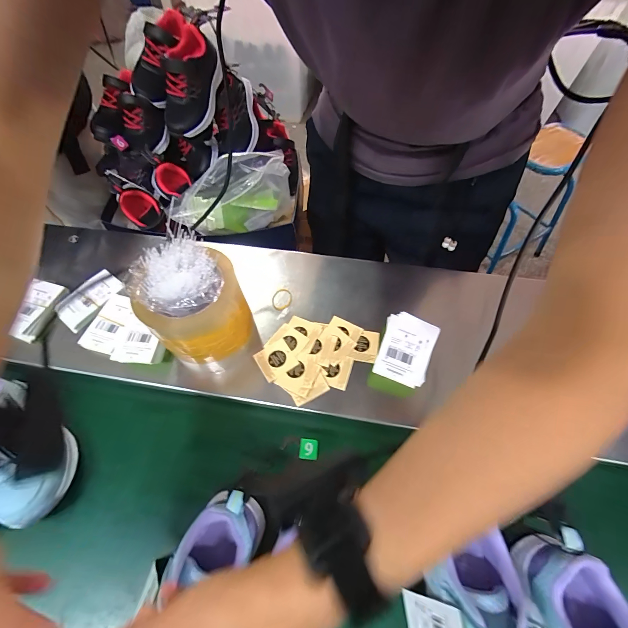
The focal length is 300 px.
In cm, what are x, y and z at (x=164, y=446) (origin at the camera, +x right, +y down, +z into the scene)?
(-17.5, 15.6, 35.4)

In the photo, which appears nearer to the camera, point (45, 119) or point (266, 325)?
point (45, 119)

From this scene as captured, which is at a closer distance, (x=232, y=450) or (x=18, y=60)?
(x=18, y=60)

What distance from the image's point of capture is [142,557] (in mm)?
305

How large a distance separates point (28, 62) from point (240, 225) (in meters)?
0.365

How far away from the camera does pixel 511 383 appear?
0.157 meters

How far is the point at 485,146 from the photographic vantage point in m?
0.373

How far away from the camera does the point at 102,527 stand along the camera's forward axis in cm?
31.4

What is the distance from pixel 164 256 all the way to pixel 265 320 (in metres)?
0.157

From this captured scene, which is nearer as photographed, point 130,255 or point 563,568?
point 563,568

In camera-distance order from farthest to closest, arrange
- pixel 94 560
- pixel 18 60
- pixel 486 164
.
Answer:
pixel 486 164 > pixel 94 560 > pixel 18 60

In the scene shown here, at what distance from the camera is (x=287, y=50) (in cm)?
174.0

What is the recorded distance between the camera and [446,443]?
0.532 ft

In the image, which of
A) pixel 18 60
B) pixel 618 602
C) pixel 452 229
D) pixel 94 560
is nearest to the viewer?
pixel 18 60

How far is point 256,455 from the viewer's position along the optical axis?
347mm

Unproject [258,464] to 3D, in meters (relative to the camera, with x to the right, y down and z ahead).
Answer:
(-0.063, 0.170, 0.342)

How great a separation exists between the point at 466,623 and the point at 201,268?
35.4cm

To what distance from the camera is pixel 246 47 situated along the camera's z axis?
163.8 centimetres

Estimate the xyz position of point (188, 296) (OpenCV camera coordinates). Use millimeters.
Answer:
(-116, -16, 278)

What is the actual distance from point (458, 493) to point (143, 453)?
1.118 ft

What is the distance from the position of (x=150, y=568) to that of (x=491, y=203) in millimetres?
589

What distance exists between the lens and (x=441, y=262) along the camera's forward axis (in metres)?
0.507

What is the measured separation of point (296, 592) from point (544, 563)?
0.253m
